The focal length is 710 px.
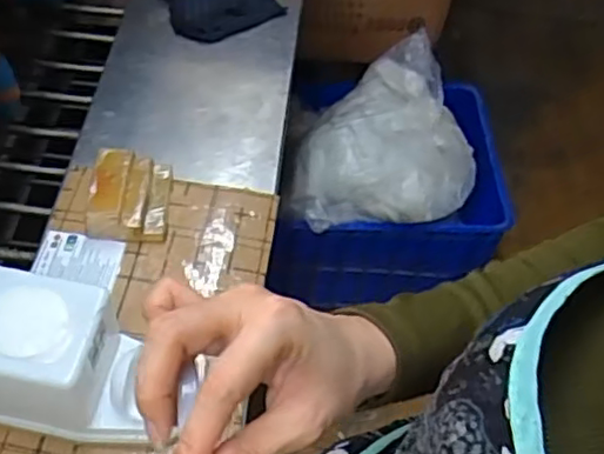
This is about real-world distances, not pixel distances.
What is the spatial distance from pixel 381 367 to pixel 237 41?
72.2 cm

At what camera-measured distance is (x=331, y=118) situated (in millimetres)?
1443

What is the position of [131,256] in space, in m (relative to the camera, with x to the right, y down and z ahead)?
(-0.177, 0.031, 0.712)

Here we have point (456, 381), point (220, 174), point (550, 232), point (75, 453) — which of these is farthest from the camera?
point (550, 232)

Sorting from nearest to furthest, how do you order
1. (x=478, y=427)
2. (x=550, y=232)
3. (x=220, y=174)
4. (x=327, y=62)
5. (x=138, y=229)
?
(x=478, y=427), (x=138, y=229), (x=220, y=174), (x=327, y=62), (x=550, y=232)

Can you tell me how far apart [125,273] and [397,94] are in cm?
88.1

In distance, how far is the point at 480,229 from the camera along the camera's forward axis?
147.1 cm

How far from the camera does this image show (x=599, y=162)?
2.180 m

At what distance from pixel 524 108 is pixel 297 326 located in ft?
7.042

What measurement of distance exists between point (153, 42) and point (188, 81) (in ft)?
0.261

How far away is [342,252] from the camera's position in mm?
1494

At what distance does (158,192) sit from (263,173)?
127mm

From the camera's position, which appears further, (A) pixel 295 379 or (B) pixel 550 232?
(B) pixel 550 232

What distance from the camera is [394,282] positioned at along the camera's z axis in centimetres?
158.8

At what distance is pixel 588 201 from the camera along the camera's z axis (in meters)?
2.104

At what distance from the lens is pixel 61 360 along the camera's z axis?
1.678 feet

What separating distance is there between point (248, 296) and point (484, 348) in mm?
102

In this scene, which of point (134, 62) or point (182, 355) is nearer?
point (182, 355)

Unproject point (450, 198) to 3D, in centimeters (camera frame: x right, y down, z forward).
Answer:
(28.1, -5.1, 144.1)

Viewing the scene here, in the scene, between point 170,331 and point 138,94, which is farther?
point 138,94

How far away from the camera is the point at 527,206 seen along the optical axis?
2.038 metres

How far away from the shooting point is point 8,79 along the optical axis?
87.7 cm

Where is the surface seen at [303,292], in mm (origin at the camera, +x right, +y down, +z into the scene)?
(0, 144, 1547)
